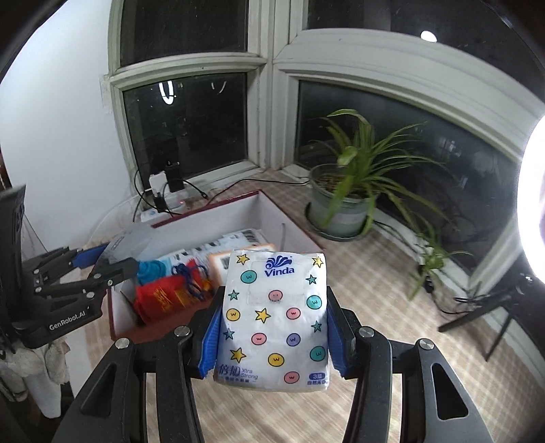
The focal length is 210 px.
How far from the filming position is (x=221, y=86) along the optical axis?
1.523 feet

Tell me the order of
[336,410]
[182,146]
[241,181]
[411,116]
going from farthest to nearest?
[241,181] → [182,146] → [411,116] → [336,410]

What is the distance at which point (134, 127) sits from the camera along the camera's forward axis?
1.242ft

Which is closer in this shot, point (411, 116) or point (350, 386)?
point (350, 386)

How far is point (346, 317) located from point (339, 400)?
0.768 feet

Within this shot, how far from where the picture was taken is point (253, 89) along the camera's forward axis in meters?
0.503

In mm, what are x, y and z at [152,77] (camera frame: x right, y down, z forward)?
(-269, -353, 310)

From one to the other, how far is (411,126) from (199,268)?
1.597ft

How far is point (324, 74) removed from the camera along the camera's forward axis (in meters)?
0.380

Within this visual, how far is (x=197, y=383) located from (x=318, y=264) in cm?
25.9

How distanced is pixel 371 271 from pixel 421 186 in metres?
0.223

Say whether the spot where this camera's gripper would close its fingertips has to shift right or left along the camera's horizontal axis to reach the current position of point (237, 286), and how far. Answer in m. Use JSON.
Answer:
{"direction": "left", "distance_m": 0.019}

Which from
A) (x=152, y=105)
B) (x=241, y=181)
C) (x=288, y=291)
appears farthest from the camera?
(x=241, y=181)

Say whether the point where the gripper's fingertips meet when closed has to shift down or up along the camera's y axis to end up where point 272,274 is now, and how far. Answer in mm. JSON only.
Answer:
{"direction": "up", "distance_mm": 18}

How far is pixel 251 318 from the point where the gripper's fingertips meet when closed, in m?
0.038

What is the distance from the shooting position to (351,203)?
368mm

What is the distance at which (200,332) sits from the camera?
0.248ft

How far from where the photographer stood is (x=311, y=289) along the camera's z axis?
99 millimetres

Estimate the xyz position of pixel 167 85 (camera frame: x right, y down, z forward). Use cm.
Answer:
(-25.9, -37.1, 36.9)

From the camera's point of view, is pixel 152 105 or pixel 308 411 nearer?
pixel 308 411

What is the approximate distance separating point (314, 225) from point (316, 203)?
5.7cm

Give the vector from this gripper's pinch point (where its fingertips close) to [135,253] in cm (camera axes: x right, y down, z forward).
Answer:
(-13.4, -2.1, 4.1)

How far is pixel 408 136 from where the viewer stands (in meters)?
0.340

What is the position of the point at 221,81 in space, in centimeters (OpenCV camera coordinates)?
(-14.4, -42.6, 45.3)

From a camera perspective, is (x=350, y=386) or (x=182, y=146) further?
(x=182, y=146)

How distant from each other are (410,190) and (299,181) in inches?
12.99

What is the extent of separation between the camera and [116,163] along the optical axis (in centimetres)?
35.2
